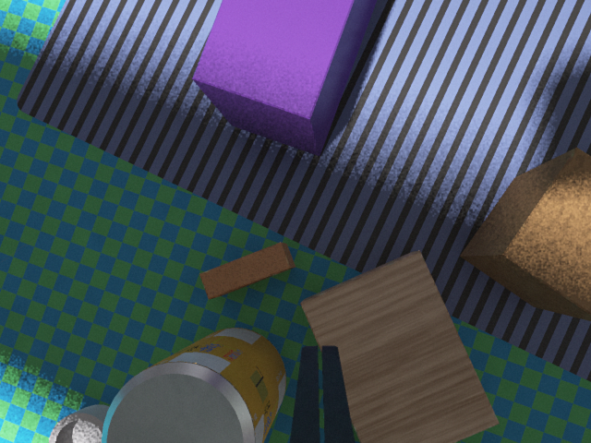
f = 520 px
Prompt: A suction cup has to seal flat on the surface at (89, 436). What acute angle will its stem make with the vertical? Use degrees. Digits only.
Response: 0

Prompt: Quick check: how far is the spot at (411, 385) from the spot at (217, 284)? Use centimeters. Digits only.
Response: 12.6

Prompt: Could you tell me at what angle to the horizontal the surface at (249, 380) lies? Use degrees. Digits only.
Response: 90

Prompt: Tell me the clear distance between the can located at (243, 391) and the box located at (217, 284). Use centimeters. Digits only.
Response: 2.1

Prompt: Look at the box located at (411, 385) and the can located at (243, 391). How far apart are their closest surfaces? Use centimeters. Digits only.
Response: 2.8

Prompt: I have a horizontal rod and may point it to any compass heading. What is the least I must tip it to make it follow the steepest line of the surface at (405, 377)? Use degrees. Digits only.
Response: 0

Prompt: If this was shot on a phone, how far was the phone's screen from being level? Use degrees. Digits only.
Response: 7

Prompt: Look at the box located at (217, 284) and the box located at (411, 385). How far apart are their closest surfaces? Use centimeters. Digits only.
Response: 2.1

